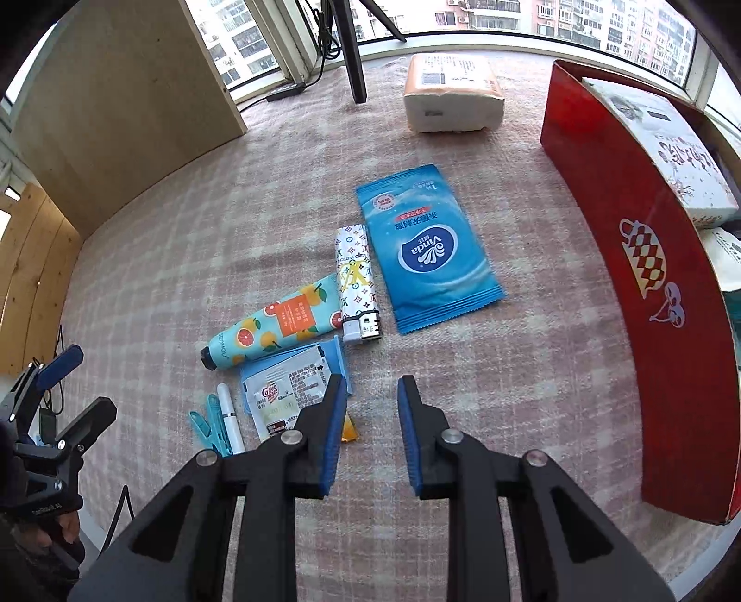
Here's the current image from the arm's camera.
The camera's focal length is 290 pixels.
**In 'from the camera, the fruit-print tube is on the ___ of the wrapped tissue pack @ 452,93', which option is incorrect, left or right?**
right

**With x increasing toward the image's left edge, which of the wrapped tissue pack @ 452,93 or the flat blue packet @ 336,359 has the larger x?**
the flat blue packet

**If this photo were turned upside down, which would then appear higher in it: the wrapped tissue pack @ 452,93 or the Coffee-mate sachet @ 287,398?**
the Coffee-mate sachet

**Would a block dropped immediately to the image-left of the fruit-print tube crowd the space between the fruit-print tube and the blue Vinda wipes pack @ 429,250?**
no

